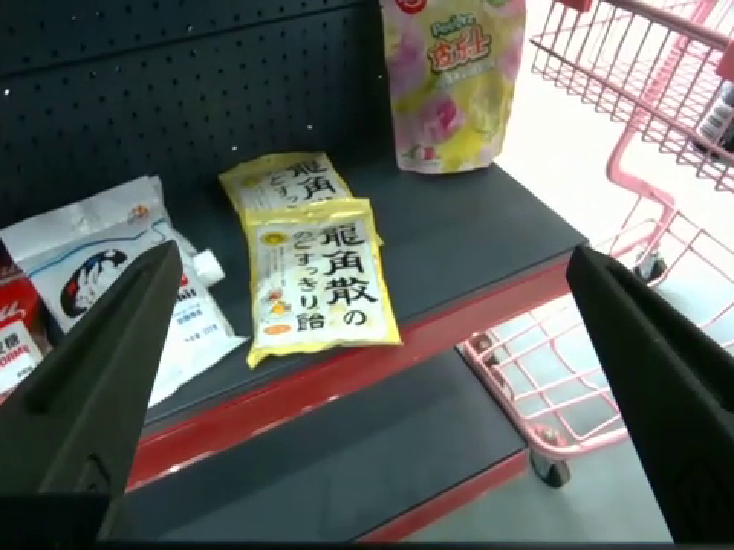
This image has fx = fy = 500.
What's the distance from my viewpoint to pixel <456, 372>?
approximately 86.5 cm
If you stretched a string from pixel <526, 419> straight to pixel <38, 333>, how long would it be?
approximately 71.2 cm
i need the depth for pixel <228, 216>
approximately 55.1 cm
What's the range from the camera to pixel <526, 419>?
approximately 83.1 cm
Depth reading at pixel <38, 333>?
approximately 39.6 cm
